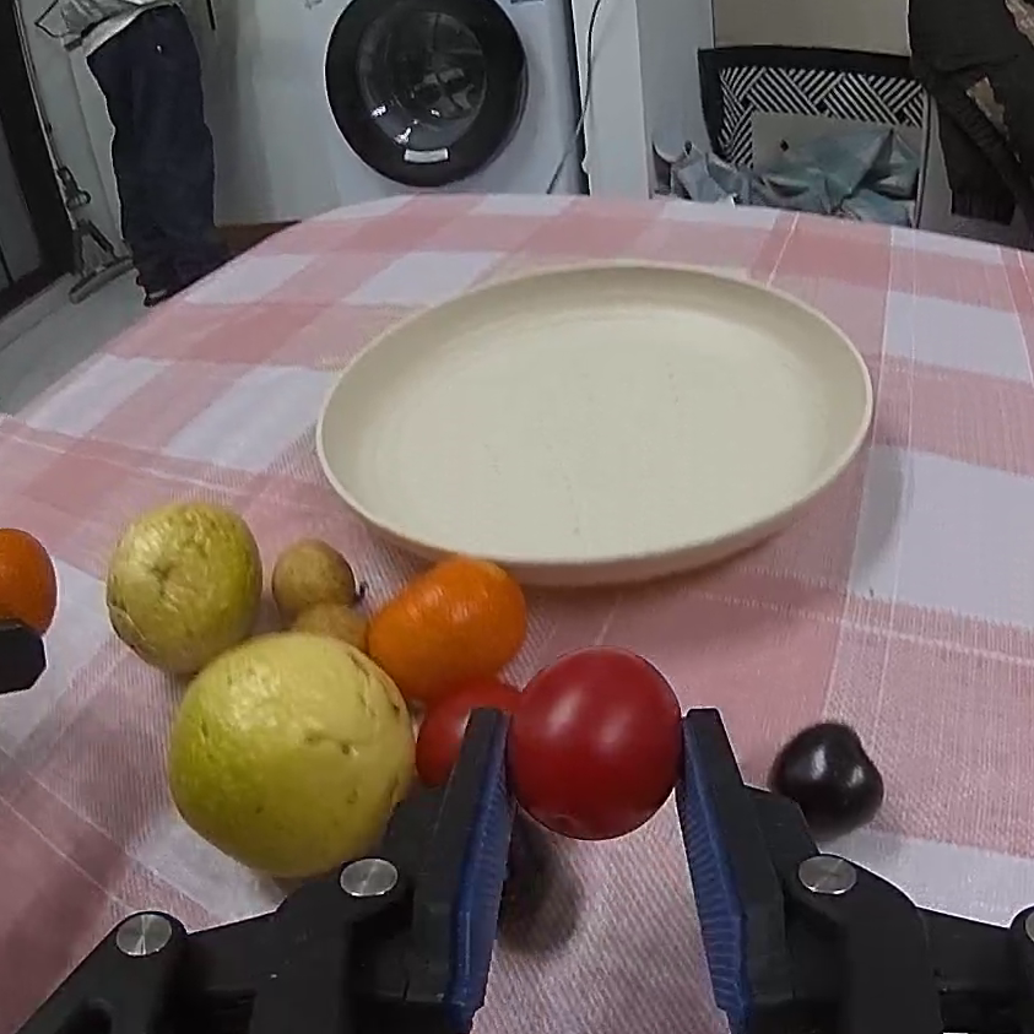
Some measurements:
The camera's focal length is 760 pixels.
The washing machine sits 144 cm from the camera.
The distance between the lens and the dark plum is 14 cm.
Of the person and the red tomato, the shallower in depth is the red tomato.
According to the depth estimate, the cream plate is 28 cm from the camera.
